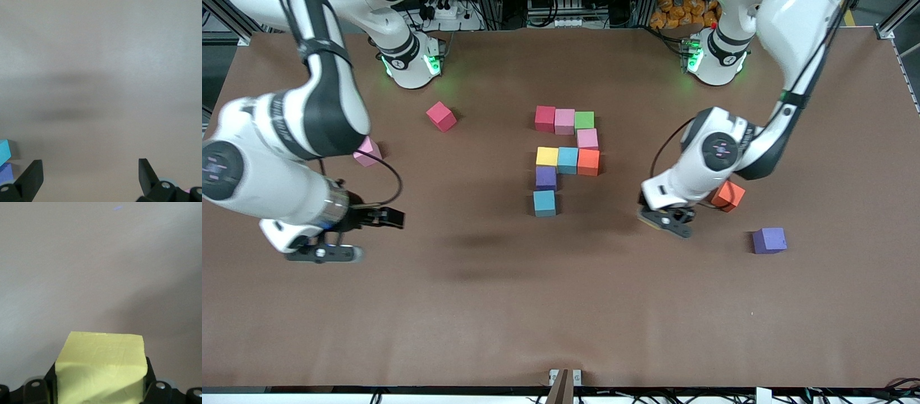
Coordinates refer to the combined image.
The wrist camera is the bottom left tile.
Guess how far the yellow block seen at <101, 374> is from the lens.

Somewhere near 127 millimetres.

I want to know how far the spot at <91, 317> is from the yellow block seen at <101, 374>.

Somewhere around 156 millimetres.

how far away is the spot at <27, 320> from the camera in this shot

Close to 281 millimetres.

What depth does the camera see the spot at <167, 267> at?

It's about 273 millimetres away.

is the spot at <166, 292> more distant from the lens than the spot at <18, 400>
Answer yes or no.

yes

depth from camera for the spot at <91, 317>

That's 281 millimetres.

Tell me if the spot at <36, 311> is beyond 150 millimetres from the camera. Answer yes or no.

yes

